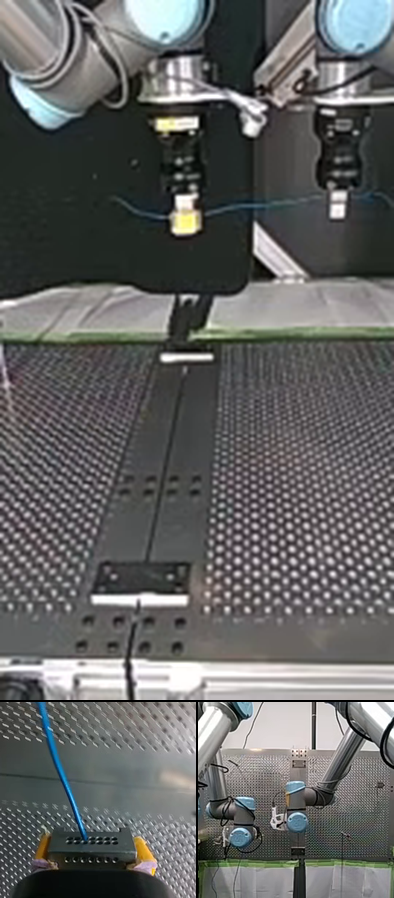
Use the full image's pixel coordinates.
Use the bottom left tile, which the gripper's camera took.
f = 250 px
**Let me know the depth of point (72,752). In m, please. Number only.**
0.43

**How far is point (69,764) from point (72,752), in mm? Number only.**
22

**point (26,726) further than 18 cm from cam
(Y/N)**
Y

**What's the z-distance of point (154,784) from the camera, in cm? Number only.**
44

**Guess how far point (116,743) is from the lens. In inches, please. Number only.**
17

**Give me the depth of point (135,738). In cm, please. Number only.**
42

